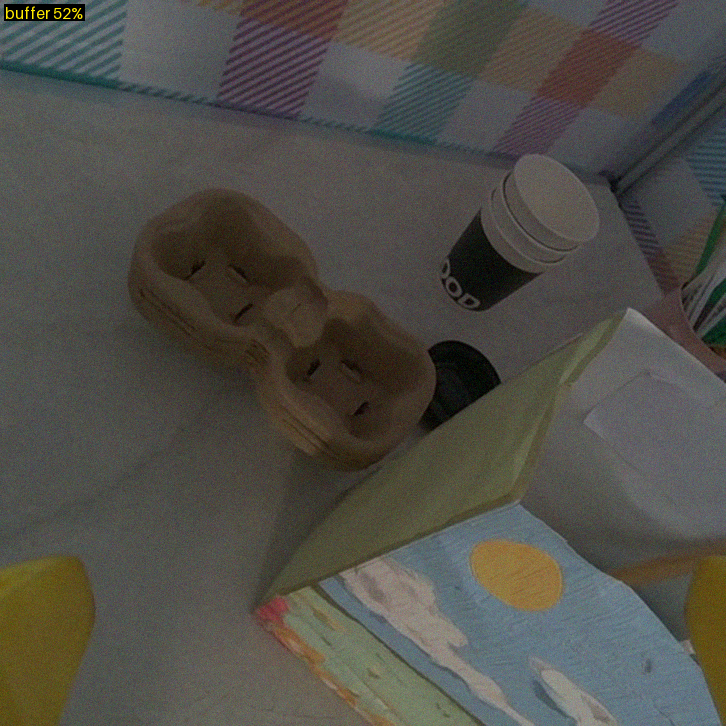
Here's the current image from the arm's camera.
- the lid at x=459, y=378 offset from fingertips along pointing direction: 39.7 cm.
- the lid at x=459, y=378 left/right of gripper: Right.
